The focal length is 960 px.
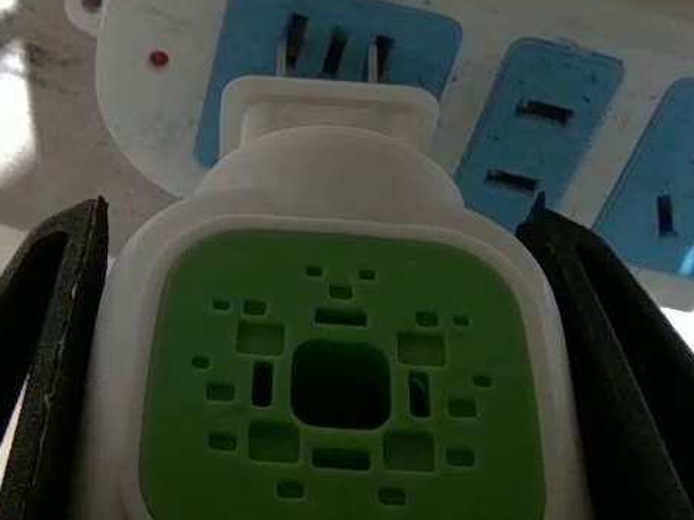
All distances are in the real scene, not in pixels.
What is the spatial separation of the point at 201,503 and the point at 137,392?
0.012 m

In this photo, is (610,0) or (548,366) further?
(610,0)

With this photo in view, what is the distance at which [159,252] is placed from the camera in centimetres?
9.0

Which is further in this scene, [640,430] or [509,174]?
[509,174]

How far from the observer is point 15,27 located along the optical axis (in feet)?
0.626

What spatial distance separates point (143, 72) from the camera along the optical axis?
17.9 centimetres

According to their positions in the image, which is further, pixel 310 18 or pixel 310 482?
pixel 310 18

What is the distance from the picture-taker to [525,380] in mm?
87

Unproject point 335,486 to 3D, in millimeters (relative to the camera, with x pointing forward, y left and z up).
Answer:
(78, 1, -18)

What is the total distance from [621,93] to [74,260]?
121mm

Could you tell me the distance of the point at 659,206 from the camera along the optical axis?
0.202 metres

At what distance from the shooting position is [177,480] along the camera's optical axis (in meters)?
0.076

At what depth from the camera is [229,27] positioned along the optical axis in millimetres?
175

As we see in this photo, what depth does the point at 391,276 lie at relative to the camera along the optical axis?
0.299 ft

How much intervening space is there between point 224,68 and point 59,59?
4.0cm

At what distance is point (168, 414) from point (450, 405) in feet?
0.080

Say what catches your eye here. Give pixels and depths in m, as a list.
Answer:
- white power strip [610,24]: 0.179 m
- end socket [264,28]: 0.175 m

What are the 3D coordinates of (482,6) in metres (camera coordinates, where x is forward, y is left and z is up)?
(0.176, -0.023, 0.045)
